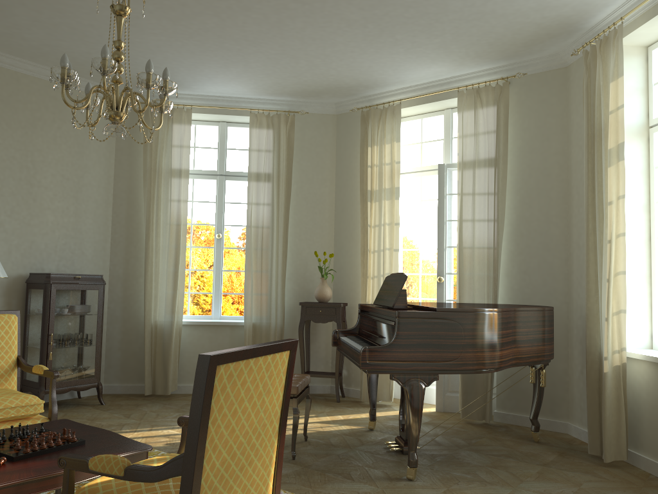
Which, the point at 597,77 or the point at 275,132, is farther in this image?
the point at 275,132

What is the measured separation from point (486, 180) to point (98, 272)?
449cm

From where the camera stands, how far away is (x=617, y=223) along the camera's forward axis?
14.4 ft

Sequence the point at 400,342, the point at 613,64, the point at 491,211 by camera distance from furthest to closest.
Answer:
the point at 491,211 → the point at 613,64 → the point at 400,342

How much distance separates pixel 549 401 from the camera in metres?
5.42

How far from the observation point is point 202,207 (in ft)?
23.9

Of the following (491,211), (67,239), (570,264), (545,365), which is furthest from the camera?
(67,239)

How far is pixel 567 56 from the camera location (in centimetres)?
542

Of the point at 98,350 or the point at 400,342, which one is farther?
the point at 98,350

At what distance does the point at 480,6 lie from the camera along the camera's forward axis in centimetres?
462

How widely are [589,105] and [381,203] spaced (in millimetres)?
2457

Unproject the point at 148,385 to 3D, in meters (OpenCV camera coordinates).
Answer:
(-2.07, 1.59, 6.53)

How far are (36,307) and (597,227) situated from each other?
533cm

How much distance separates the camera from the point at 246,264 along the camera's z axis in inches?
268

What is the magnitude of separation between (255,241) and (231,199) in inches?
31.0

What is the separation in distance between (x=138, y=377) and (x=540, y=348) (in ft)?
15.0

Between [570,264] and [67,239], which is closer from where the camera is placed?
[570,264]

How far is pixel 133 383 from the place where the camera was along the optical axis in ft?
22.1

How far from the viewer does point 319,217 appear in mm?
7134

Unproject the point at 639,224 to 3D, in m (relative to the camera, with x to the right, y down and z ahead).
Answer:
(2.57, -0.19, 4.72)

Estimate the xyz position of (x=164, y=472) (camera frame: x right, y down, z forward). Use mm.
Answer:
(-539, 736, 1863)

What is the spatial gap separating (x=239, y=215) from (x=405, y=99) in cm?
253

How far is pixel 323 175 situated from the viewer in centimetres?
717
